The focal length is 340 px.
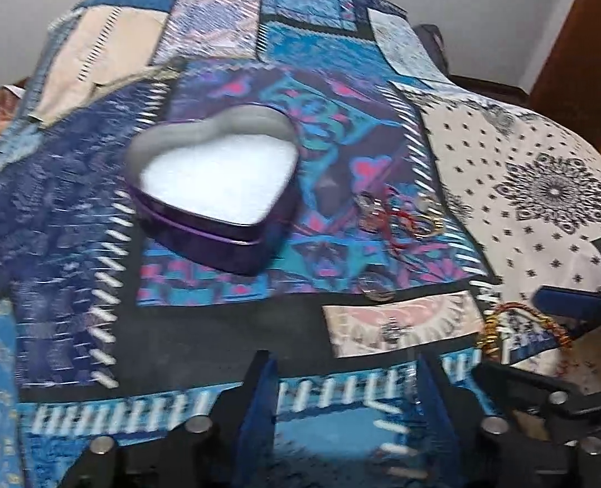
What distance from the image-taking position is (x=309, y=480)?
10.3 cm

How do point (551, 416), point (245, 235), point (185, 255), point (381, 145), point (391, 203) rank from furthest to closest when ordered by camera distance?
point (381, 145) → point (391, 203) → point (185, 255) → point (245, 235) → point (551, 416)

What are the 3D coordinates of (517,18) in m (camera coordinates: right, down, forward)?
(1.139, -1.325, 1.325)

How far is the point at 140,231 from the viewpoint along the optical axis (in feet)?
0.57

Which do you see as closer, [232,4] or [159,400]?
[159,400]

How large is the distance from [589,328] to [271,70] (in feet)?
1.06

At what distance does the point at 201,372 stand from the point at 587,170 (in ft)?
1.08

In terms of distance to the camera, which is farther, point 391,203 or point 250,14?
point 250,14

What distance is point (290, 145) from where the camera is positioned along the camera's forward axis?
184 millimetres

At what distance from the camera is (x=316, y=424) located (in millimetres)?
117

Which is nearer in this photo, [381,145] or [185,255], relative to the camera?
[185,255]

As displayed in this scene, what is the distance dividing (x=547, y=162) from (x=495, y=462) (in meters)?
0.30

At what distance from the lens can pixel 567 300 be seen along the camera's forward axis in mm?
160

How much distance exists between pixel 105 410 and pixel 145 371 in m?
0.03

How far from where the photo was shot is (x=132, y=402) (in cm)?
11.9

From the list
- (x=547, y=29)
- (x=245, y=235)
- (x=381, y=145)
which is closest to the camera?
(x=245, y=235)

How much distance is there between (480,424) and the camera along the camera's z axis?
0.213 ft

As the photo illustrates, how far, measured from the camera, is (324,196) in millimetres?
207

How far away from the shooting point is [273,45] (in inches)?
19.95

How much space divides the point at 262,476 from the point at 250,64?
1.035 feet

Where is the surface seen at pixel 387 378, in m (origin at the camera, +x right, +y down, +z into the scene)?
(0.037, 0.058, 0.137)

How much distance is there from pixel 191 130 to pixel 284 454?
0.18 metres

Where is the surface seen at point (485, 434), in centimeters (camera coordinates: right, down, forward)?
(4.1, 4.4, 6.1)
